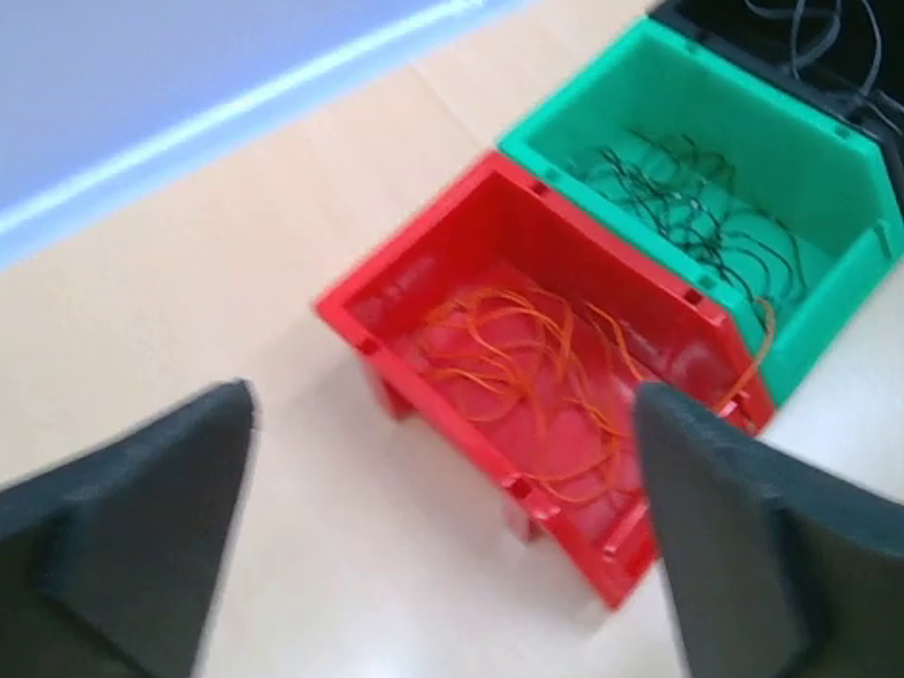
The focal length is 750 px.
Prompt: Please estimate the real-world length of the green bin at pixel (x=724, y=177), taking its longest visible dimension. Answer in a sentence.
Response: I'd put the green bin at pixel (x=724, y=177) at 18.0 cm.

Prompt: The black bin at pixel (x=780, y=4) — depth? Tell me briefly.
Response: About 45.8 cm.

